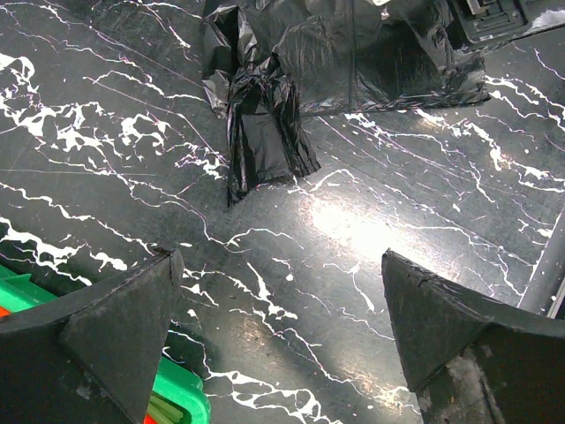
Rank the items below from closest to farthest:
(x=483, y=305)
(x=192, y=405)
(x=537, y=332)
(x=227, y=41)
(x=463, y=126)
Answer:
(x=537, y=332) → (x=483, y=305) → (x=192, y=405) → (x=227, y=41) → (x=463, y=126)

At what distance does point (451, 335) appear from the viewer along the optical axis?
90 millimetres

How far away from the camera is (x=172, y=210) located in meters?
0.305

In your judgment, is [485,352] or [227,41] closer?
[485,352]

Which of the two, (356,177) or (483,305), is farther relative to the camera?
(356,177)

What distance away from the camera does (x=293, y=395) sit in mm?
298

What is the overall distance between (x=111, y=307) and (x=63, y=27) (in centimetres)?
33.5

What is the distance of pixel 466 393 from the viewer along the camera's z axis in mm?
84

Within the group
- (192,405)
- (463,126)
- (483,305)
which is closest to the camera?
(483,305)

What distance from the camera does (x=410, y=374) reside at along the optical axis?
11.8 centimetres

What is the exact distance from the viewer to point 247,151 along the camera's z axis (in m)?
0.299

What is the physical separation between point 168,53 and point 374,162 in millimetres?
214

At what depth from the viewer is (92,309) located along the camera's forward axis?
83 millimetres

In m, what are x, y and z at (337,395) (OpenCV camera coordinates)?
(0.047, 0.157, 0.299)

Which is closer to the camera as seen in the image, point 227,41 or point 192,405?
point 192,405

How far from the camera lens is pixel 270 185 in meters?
0.309

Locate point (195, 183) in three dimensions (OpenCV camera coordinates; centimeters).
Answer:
(-7.9, -2.8, 30.7)

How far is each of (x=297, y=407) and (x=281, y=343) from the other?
58mm

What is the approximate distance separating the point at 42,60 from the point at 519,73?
1.451 feet

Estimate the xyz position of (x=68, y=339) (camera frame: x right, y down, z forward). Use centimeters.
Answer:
(-4.6, 2.7, 7.3)

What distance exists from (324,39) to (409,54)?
3.17 inches

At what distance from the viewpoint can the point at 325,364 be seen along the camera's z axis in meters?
0.300

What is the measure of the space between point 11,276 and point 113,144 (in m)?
0.139
